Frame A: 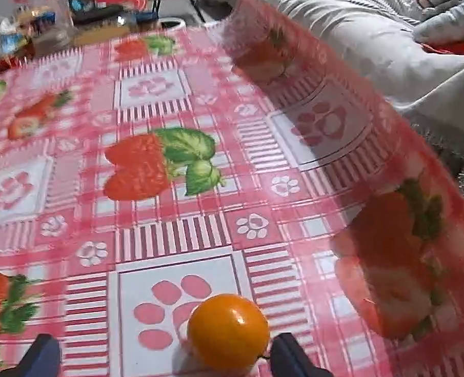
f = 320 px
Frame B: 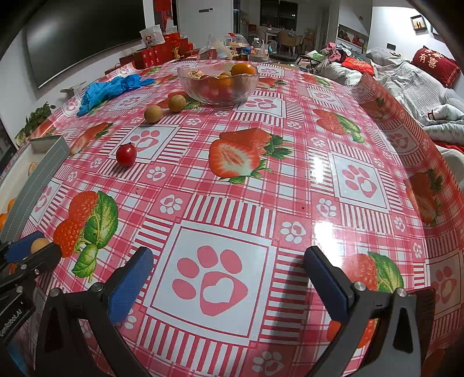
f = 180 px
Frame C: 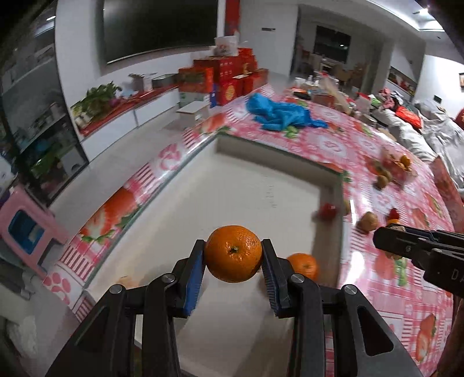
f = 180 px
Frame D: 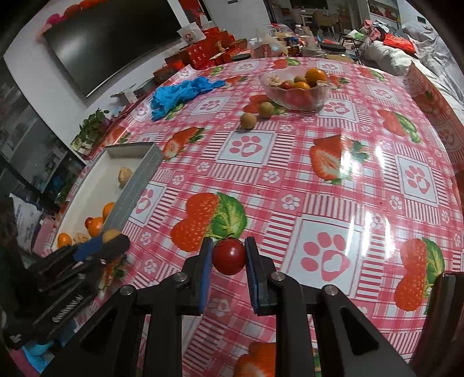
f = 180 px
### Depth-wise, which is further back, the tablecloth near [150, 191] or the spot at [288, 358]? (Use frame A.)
tablecloth near [150, 191]

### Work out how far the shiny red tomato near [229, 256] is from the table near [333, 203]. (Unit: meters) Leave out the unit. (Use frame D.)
0.125

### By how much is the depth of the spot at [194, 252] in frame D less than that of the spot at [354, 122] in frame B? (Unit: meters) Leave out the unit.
0.050

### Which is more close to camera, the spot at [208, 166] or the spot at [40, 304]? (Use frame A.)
spot at [40, 304]

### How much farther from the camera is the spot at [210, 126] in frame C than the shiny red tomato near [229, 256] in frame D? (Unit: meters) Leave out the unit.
0.214

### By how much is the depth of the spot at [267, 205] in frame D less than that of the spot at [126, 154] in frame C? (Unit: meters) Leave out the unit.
0.990

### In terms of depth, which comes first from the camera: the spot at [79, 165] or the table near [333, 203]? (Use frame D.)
table near [333, 203]

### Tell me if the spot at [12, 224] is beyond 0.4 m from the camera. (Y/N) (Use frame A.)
N.

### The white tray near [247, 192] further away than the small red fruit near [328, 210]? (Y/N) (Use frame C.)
Y.

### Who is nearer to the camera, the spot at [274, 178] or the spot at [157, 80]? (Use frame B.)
spot at [274, 178]

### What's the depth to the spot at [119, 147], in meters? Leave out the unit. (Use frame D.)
0.331

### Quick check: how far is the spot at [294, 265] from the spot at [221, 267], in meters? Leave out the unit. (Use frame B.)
0.049

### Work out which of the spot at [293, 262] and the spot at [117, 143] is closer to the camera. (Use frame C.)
spot at [293, 262]

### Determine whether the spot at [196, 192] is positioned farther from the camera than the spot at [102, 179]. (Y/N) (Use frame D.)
N.

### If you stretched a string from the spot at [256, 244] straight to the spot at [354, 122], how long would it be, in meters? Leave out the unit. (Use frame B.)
0.286

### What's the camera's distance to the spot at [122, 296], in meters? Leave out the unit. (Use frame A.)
0.155

